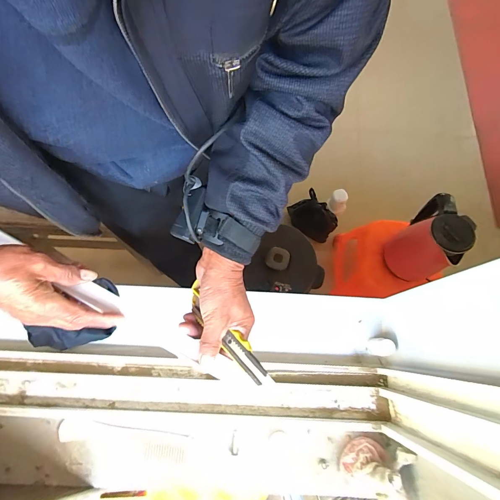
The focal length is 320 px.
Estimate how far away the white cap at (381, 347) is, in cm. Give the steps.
Edge pixels: (366, 347), (396, 347)
Actual size ≈ 4.7 cm
Apparent size = 396 - 366 = 30 px
Depth = focal length * actual size / apparent size = 320 * 4.7 / 30 = 50.1 cm
